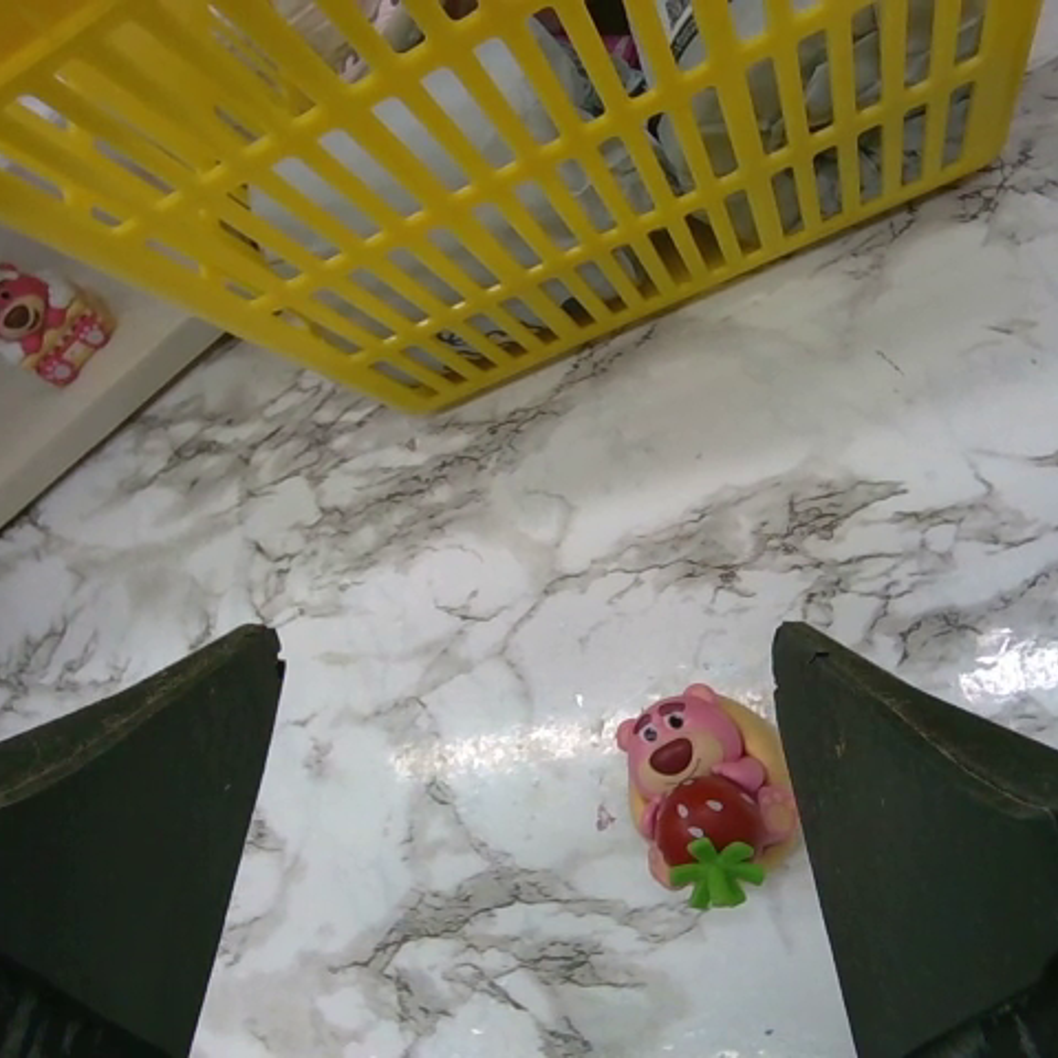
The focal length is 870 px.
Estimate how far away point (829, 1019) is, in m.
0.258
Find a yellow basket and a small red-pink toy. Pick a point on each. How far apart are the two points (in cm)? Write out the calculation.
Yellow basket: pixel (117, 131), depth: about 20.3 cm
Small red-pink toy: pixel (49, 325), depth: about 44.4 cm
Offset in the image plane: about 16.0 cm
Depth offset = 44.4 - 20.3 = 24.1 cm
Total distance = sqrt(offset in the image plane^2 + depth offset^2) = sqrt(16.0^2 + 24.1^2) = 28.9 cm
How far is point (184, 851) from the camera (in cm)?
11.1
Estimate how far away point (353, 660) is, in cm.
36.9
